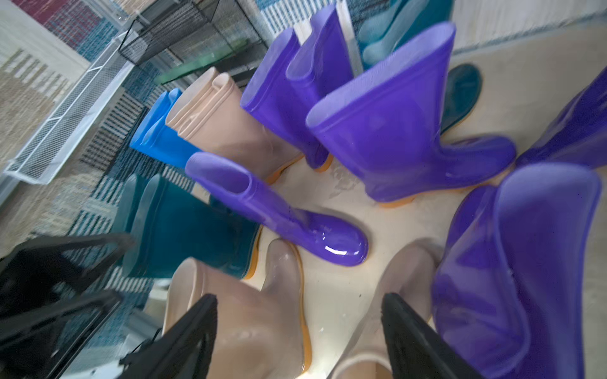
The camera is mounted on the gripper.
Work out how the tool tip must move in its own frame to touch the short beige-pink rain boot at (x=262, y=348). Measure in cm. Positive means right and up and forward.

-5.5, -24.1, 11.4

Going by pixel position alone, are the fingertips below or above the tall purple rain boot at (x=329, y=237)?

Below.

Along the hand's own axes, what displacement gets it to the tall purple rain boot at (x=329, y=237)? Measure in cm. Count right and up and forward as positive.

5.5, -17.7, 26.7

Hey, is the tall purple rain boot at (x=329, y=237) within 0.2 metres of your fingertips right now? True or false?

False.

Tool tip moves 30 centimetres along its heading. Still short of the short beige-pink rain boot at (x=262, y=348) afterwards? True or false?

False.

